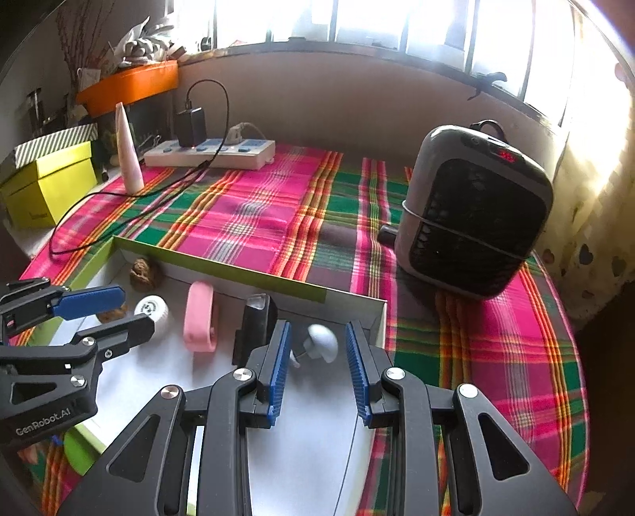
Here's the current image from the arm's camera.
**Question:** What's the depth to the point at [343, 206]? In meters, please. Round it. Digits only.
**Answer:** 0.28

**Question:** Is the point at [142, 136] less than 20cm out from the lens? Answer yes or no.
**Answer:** no

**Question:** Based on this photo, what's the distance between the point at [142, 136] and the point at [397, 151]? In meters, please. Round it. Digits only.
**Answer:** 0.57

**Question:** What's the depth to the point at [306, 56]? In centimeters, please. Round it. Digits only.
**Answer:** 35

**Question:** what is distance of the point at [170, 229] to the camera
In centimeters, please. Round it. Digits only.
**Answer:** 23

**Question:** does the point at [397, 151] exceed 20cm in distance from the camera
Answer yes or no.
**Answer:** yes

